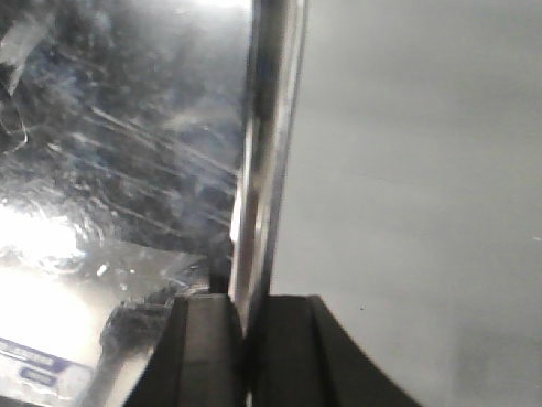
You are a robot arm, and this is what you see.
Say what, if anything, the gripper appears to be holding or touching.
The dark gripper fingers appear to be at or touching a shiny metallic rim or bar.
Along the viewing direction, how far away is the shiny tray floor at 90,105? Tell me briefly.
5.9 inches.
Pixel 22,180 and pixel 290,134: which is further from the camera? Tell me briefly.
Looks like pixel 290,134.
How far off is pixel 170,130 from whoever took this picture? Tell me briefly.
Depth: 5.9 inches.
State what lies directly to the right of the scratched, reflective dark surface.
A shiny upright metallic edge
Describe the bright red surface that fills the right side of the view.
The surface on the right side is plain grey, not bright red.
